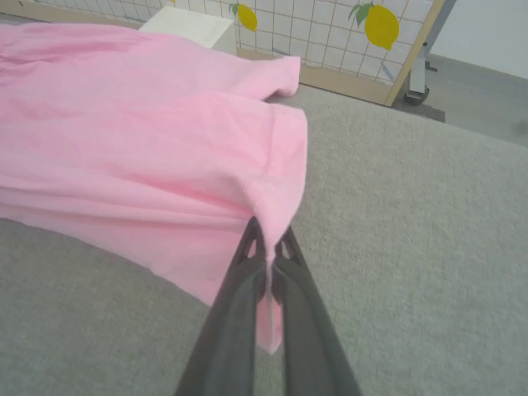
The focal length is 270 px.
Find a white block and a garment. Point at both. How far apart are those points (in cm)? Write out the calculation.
White block: at (207, 29), depth ≈ 70.5 cm
Garment: at (105, 138), depth ≈ 18.5 cm
Gap across the image ≈ 40.0 cm
Depth gap = 70.5 − 18.5 = 52.0 cm
Distance = √(gap across the image² + depth gap²) = √(40.0² + 52.0²) = 65.6 cm
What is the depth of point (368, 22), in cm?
60.4
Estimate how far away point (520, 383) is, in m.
0.140
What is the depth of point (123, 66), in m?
0.245
